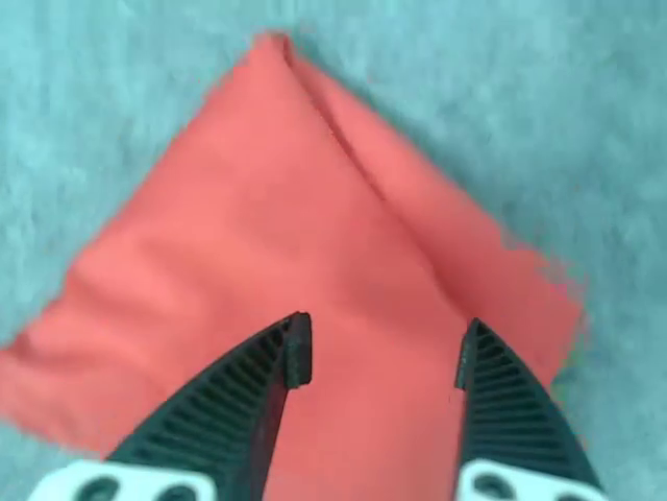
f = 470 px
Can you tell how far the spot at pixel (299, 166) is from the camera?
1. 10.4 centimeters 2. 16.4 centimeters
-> 2
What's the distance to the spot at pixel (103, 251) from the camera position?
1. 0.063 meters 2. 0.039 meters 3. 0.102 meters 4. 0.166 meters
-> 4
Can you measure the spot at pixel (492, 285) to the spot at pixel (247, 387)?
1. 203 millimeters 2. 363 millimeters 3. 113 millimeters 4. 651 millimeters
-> 3
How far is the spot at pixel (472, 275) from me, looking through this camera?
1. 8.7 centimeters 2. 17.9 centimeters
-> 2
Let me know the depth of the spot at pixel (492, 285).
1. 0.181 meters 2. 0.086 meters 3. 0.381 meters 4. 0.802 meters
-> 1
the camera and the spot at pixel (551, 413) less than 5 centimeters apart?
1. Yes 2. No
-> 2
